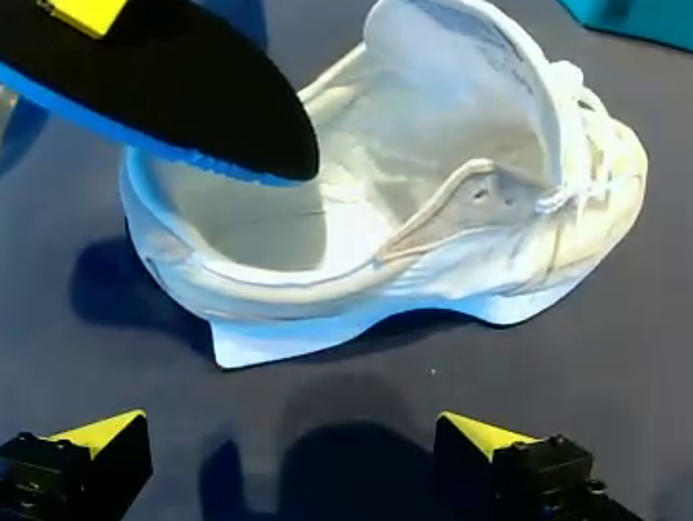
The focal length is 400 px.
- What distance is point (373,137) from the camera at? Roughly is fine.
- 0.17 meters
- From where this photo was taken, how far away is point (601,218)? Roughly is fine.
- 0.17 meters
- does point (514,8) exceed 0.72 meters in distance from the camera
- no
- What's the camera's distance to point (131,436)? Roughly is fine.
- 0.09 meters
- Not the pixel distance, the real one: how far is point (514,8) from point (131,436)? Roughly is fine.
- 0.47 meters
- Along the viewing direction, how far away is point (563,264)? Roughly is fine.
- 0.17 meters
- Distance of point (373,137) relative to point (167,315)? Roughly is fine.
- 0.15 meters
